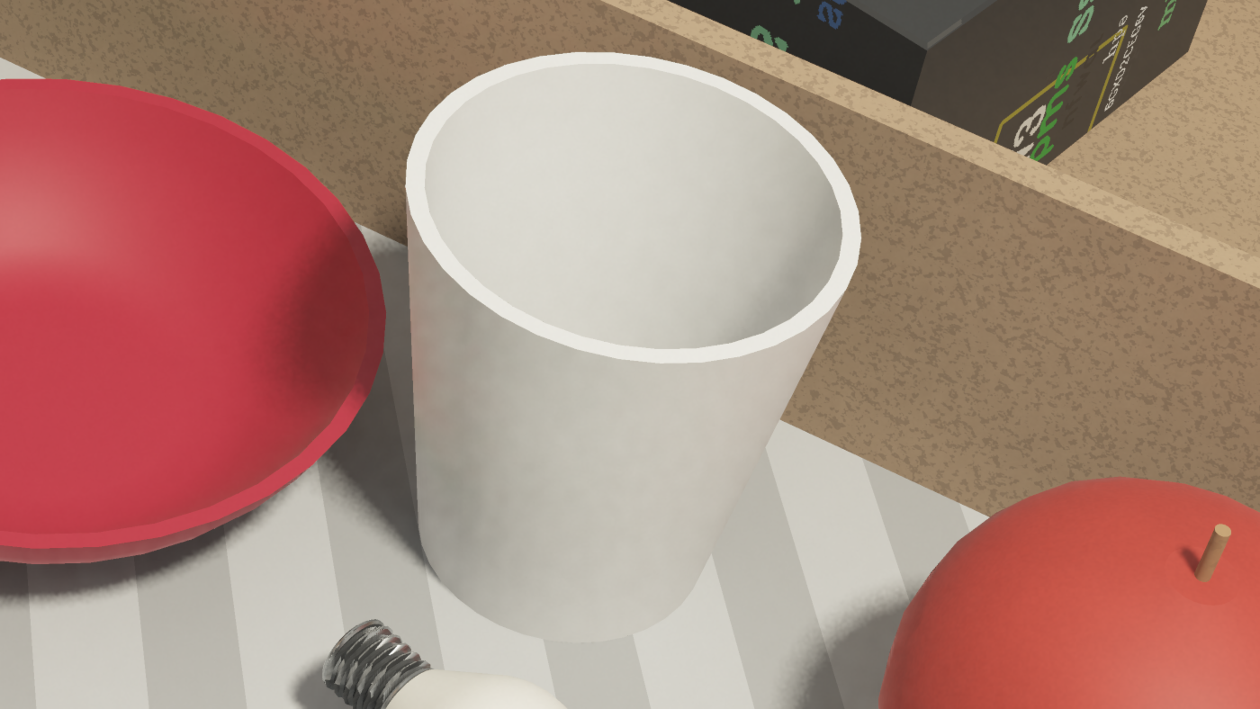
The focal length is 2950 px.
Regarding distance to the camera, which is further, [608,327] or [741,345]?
[608,327]

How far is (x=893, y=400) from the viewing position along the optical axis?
1.767 feet

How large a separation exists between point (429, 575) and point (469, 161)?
0.075m

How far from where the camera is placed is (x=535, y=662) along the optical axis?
1.649 ft

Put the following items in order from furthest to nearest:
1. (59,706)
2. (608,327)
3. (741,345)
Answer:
(608,327) → (59,706) → (741,345)

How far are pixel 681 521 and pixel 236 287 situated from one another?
0.106 metres

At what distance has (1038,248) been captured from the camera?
50.3 centimetres

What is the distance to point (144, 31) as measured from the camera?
568 millimetres

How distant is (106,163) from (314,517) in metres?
0.082

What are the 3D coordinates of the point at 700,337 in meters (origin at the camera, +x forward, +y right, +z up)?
(0.518, 0.012, 0.003)

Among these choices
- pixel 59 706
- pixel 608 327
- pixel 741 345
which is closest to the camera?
pixel 741 345

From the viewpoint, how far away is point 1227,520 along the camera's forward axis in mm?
452

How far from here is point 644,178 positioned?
1.663ft

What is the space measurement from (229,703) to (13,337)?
0.289ft

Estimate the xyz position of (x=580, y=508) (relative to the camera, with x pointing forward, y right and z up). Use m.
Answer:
(0.475, -0.008, -0.025)

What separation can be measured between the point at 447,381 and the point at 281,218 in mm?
82

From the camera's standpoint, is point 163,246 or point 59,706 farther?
point 163,246

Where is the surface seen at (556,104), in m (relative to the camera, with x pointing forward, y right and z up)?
(0.496, -0.012, 0.042)

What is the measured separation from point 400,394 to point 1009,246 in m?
0.117

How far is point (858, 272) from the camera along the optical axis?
0.524 metres

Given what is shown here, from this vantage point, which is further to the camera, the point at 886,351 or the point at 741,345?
the point at 886,351

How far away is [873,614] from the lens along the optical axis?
523 mm

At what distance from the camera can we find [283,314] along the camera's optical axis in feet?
1.749
